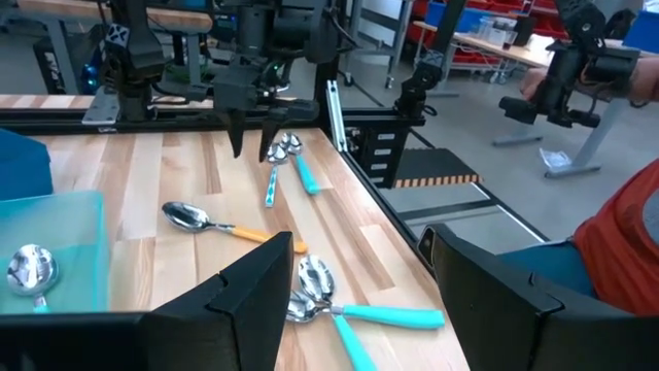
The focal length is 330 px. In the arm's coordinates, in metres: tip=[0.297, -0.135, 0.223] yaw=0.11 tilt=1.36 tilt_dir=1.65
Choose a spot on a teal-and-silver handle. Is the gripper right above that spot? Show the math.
Teal-and-silver handle: at (415, 318)
Where the gripper would land: below the picture
Error right in the picture ≈ 0.111 m
Error up in the picture ≈ 0.143 m
Picture right, in the arm's axes = (cos(yaw), sin(yaw)) = (cos(0.11), sin(0.11)) = (0.994, 0.110)
Picture up, in the arm's axes = (-sin(yaw), cos(yaw)) = (-0.110, 0.994)
Move = error right × picture right + error up × picture up = 0.111 × (0.994, 0.110) + 0.143 × (-0.110, 0.994) = (0.095, 0.154) m
New position = tip + move = (0.297, -0.135) + (0.095, 0.154) = (0.392, 0.019) m
Length of the move = √(0.095² + 0.154²) = 0.181 m
Lined up (within 0.02 m)? 0.181 ≥ 0.02, so no
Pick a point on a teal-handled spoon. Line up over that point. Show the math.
Teal-handled spoon: at (316, 279)
Where the gripper would land: below the picture
Error right in the picture ≈ 0.003 m
Error up in the picture ≈ 0.176 m
Picture right, in the arm's axes = (cos(yaw), sin(yaw)) = (cos(0.11), sin(0.11)) = (0.994, 0.110)
Picture up, in the arm's axes = (-sin(yaw), cos(yaw)) = (-0.110, 0.994)
Move = error right × picture right + error up × picture up = 0.003 × (0.994, 0.110) + 0.176 × (-0.110, 0.994) = (-0.016, 0.175) m
New position = tip + move = (0.297, -0.135) + (-0.016, 0.175) = (0.281, 0.040) m
Length of the move = √((-0.016)² + 0.175²) = 0.176 m
Already lined up (within 0.02 m)? 0.176 ≥ 0.02, so no
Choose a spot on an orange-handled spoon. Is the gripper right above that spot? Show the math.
Orange-handled spoon: at (188, 217)
Where the gripper would land: below the picture
Error right in the picture ≈ -0.165 m
Error up in the picture ≈ 0.258 m
Picture right, in the arm's axes = (cos(yaw), sin(yaw)) = (cos(0.11), sin(0.11)) = (0.994, 0.110)
Picture up, in the arm's axes = (-sin(yaw), cos(yaw)) = (-0.110, 0.994)
Move = error right × picture right + error up × picture up = -0.165 × (0.994, 0.110) + 0.258 × (-0.110, 0.994) = (-0.192, 0.238) m
New position = tip + move = (0.297, -0.135) + (-0.192, 0.238) = (0.105, 0.103) m
Length of the move = √((-0.192)² + 0.238²) = 0.306 m
Lined up (within 0.02 m)? 0.306 ≥ 0.02, so no
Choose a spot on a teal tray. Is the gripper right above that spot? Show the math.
Teal tray: at (56, 222)
Where the gripper would land: below the picture
Error right in the picture ≈ -0.288 m
Error up in the picture ≈ 0.205 m
Picture right, in the arm's axes = (cos(yaw), sin(yaw)) = (cos(0.11), sin(0.11)) = (0.994, 0.110)
Picture up, in the arm's axes = (-sin(yaw), cos(yaw)) = (-0.110, 0.994)
Move = error right × picture right + error up × picture up = -0.288 × (0.994, 0.110) + 0.205 × (-0.110, 0.994) = (-0.309, 0.172) m
New position = tip + move = (0.297, -0.135) + (-0.309, 0.172) = (-0.012, 0.037) m
Length of the move = √((-0.309)² + 0.172²) = 0.354 m
Lined up (within 0.02 m)? 0.354 ≥ 0.02, so no
